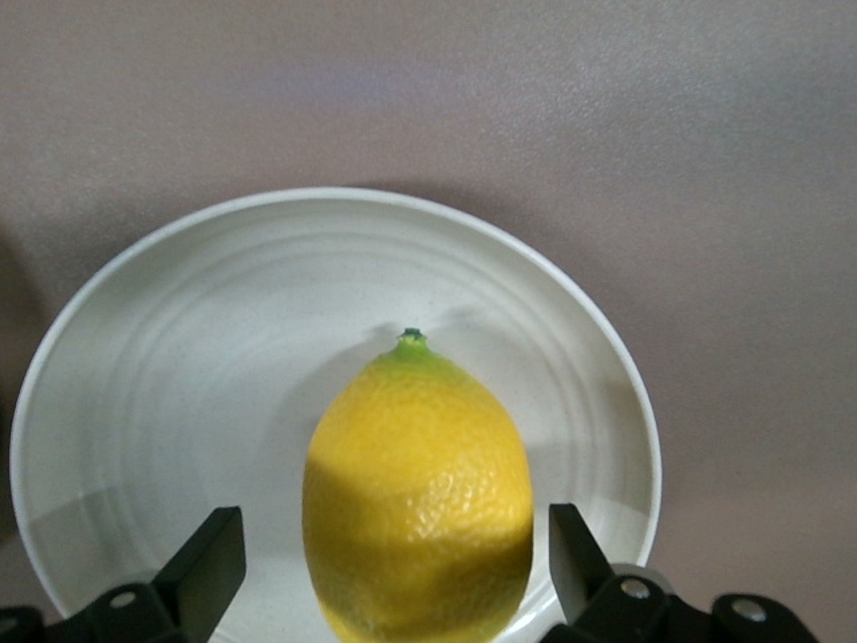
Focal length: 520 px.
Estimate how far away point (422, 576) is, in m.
0.117
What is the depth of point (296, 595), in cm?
19.1
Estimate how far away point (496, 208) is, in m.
0.162
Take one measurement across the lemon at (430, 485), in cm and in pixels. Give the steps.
Actual span ~ 6.0 cm
Opposite edges: (303, 485), (530, 485)
Apparent span = 530 - 303 = 227 px
